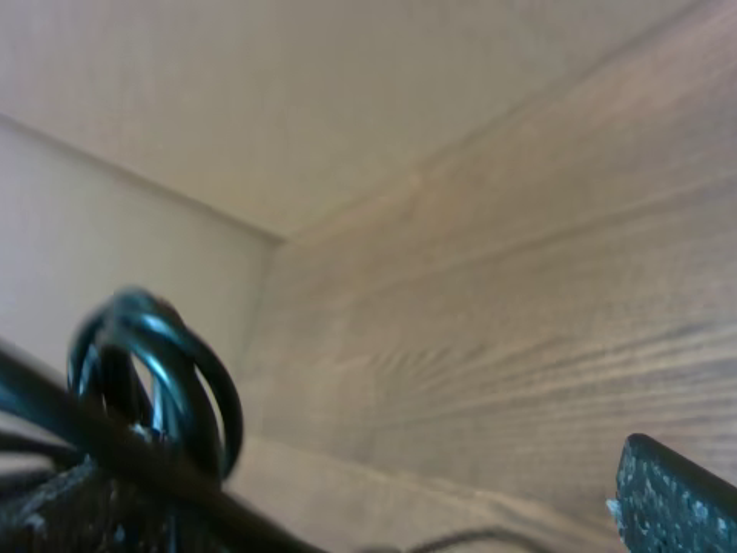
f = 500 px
Operator: Quick one: the surface at (137, 171) nearer the lens than the surface at (429, 192)?
Robot: nope
Operator: Which has more distance from the camera: the surface at (235, 361) or the surface at (301, 89)?
Robot: the surface at (235, 361)
Operator: Give me the depth of the surface at (530, 504).
Robot: 34.5 cm
Operator: Order the surface at (194, 245) and the surface at (324, 188) by distance to the camera: which is closest?
Robot: the surface at (324, 188)
Operator: Distance from the surface at (301, 89) to the surface at (324, 188)?
Robot: 22.1 cm
